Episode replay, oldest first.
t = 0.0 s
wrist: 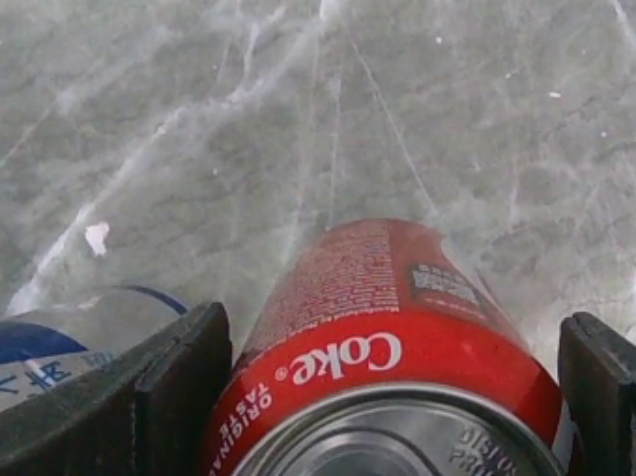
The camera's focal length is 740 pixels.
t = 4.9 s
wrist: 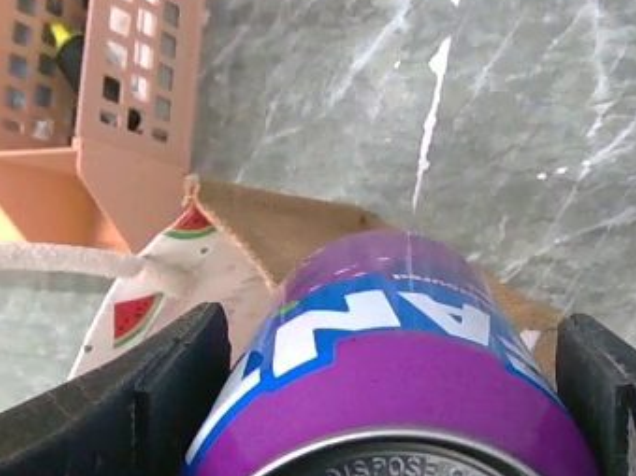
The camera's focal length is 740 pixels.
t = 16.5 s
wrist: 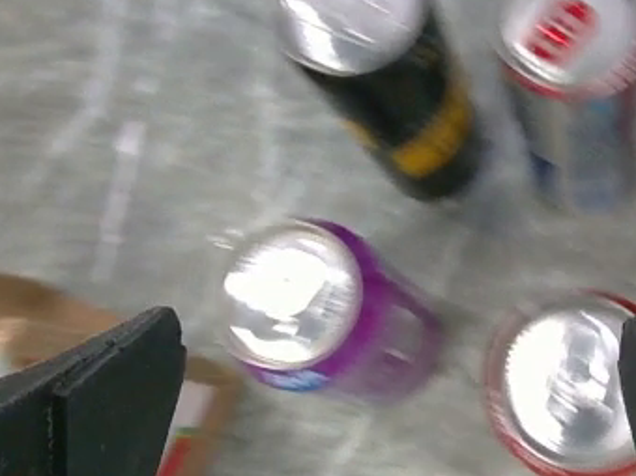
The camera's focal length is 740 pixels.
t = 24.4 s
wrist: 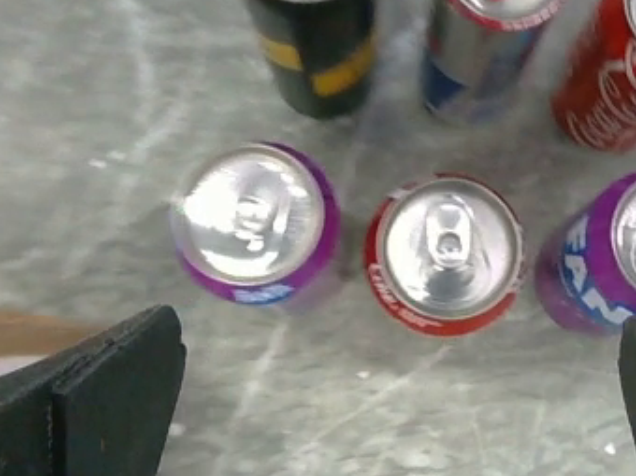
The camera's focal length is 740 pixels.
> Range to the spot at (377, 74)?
Roughly 40.7 cm.
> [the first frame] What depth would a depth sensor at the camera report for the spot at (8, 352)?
Roughly 17.1 cm from the viewpoint.
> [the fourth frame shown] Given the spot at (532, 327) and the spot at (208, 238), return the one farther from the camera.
The spot at (532, 327) lies farther out.
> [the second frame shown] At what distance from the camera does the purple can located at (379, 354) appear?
I'd estimate 9.9 cm.
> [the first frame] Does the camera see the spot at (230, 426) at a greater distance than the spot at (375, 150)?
no
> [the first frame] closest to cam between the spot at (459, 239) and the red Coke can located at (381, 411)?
The red Coke can located at (381, 411), I think.
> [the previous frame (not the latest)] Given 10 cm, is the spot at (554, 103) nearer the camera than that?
no
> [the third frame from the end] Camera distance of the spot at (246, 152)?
Roughly 47.5 cm.
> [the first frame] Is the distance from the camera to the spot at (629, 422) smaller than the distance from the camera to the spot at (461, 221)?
yes
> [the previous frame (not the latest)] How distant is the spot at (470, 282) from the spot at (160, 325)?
My estimate is 24.3 cm.
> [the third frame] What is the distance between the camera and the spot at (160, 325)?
I'd say 14.1 cm.
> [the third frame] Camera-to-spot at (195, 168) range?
43.9 cm.
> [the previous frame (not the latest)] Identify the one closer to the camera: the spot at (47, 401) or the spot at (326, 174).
That's the spot at (47, 401).
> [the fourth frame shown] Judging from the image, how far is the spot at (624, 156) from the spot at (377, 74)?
About 14.5 cm apart.
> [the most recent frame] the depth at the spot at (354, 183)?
Estimated at 39.8 cm.
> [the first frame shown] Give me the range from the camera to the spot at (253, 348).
It's about 12.5 cm away.
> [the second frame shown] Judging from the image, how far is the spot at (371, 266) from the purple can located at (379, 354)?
Straight line: 4.0 cm.
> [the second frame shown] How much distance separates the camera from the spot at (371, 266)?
Estimated at 13.8 cm.
